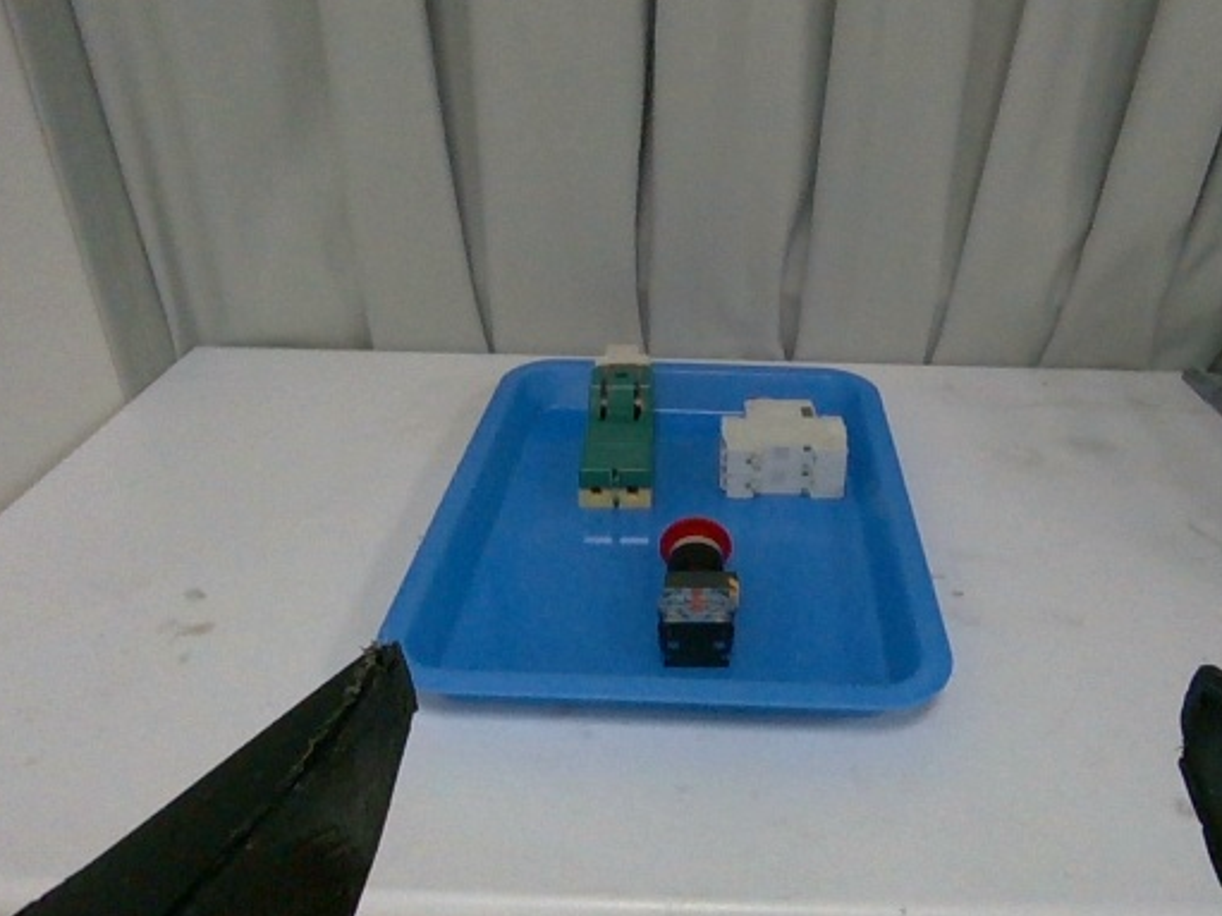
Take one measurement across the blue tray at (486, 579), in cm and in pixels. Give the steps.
Actual span ≈ 27.0 cm
Edge pixels: (430, 528), (922, 545)
Span in pixels = √((922 - 430)² + (545 - 528)²) = 492 px
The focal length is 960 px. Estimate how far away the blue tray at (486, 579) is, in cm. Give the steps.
Distance from the camera = focal length × actual span / span in pixels = 960 × 27.0 / 492 = 52.7 cm
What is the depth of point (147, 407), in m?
0.70
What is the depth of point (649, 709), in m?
0.45
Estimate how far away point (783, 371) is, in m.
0.70
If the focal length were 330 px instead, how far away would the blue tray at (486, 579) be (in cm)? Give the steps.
Distance from the camera = focal length × actual span / span in pixels = 330 × 27.0 / 492 = 18.1 cm
